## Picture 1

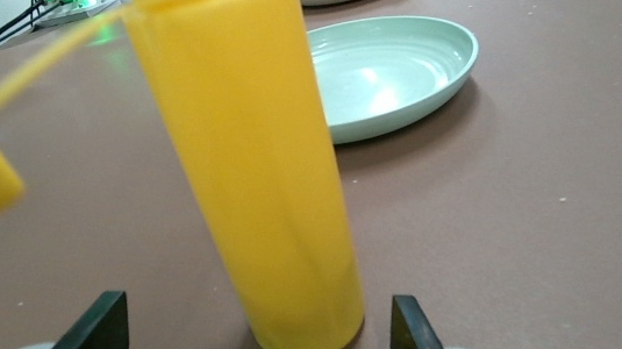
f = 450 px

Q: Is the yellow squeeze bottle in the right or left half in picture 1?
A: left
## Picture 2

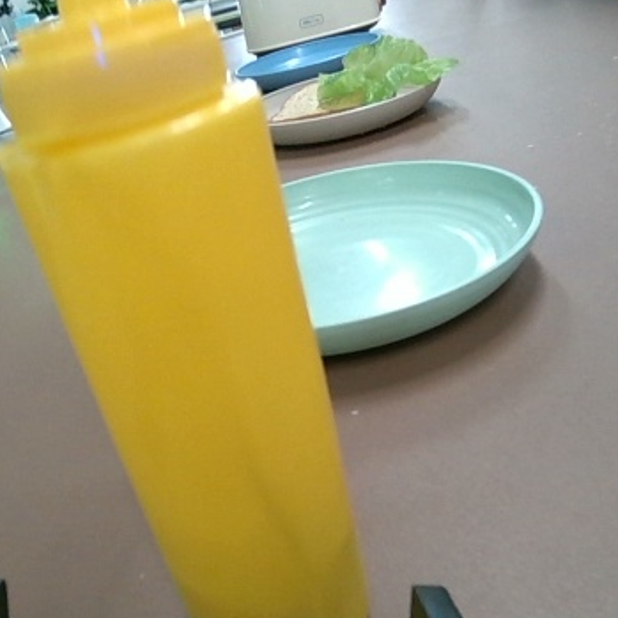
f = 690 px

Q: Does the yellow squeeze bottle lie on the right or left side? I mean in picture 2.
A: left
